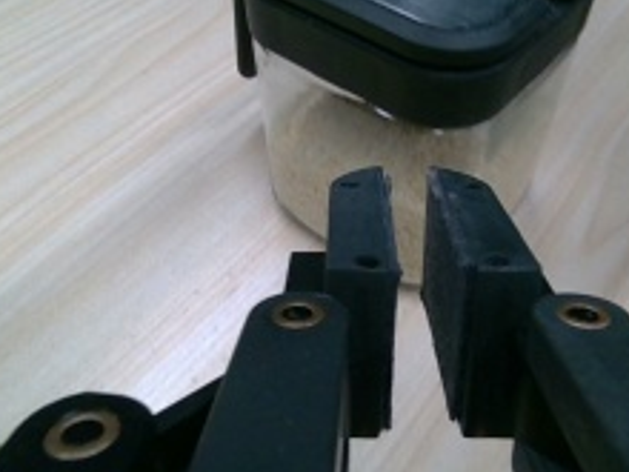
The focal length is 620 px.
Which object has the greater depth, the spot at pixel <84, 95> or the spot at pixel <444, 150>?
the spot at pixel <84, 95>
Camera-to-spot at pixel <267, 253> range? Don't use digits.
twenty centimetres
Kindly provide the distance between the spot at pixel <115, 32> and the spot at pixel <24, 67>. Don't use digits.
four centimetres
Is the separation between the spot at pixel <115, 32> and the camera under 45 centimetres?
yes
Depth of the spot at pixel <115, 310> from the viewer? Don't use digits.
nineteen centimetres
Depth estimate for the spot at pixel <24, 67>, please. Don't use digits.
twenty-seven centimetres
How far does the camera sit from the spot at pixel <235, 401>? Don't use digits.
six centimetres
